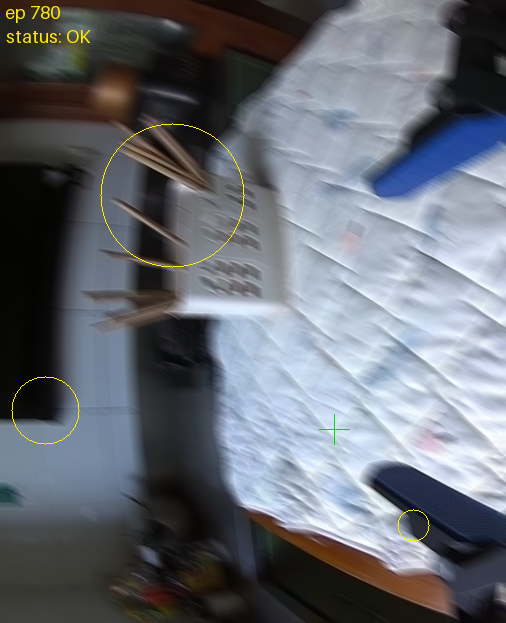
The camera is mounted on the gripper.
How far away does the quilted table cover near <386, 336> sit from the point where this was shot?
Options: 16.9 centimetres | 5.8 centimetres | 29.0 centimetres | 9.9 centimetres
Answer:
29.0 centimetres
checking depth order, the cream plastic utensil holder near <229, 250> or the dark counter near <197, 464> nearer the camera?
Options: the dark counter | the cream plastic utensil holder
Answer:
the cream plastic utensil holder
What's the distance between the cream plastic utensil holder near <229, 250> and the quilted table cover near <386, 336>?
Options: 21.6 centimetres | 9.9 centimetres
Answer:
21.6 centimetres
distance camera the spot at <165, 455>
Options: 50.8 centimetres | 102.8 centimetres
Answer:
102.8 centimetres
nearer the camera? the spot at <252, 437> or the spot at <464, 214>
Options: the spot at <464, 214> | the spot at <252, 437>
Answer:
the spot at <464, 214>
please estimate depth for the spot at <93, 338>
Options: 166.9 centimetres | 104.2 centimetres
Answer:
104.2 centimetres
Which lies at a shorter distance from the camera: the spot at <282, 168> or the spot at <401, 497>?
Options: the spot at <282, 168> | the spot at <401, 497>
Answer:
the spot at <401, 497>
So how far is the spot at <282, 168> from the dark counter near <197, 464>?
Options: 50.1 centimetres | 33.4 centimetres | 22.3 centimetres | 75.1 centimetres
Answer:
75.1 centimetres
